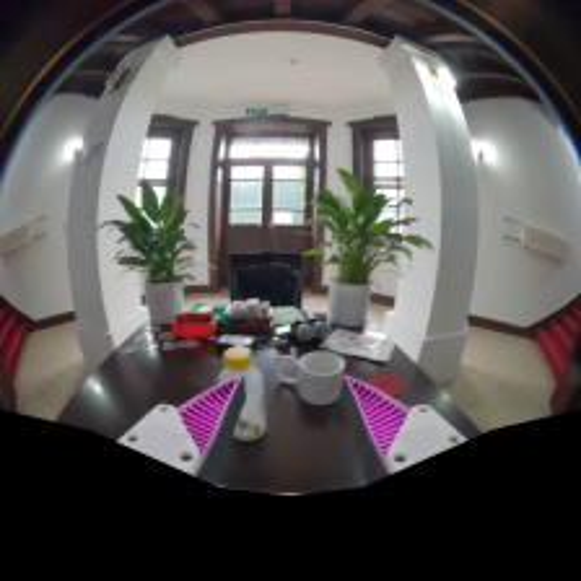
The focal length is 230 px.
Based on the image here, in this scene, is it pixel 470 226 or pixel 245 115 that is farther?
pixel 245 115

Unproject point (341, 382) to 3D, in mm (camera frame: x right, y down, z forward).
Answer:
(100, 186, 422)

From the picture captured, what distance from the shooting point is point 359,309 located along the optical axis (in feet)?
2.612

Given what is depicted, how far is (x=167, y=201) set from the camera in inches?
25.78

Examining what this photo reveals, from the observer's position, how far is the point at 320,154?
318.3 centimetres

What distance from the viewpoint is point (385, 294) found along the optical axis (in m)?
3.373

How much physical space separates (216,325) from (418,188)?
4.832 ft

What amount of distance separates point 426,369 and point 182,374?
155.4 cm

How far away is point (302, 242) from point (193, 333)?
3.274 m

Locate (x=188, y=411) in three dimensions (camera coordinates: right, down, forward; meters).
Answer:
(-0.052, 0.061, 0.094)

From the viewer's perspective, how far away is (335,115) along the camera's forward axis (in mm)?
2964

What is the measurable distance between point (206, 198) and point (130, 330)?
2.437 meters

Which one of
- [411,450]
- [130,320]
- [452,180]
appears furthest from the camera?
[130,320]

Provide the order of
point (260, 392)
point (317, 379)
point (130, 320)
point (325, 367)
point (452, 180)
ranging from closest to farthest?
point (260, 392)
point (317, 379)
point (325, 367)
point (452, 180)
point (130, 320)

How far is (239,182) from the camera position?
3.344 metres

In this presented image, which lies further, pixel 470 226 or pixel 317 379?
pixel 470 226

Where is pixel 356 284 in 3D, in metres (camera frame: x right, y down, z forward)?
(0.245, -0.022, 0.827)

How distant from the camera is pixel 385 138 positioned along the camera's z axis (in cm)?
296.5

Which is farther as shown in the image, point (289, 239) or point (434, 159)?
point (289, 239)

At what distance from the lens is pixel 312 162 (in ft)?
11.192

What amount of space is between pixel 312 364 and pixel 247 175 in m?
3.588

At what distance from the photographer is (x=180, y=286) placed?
76.6 cm

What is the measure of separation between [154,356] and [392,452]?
66.1 cm
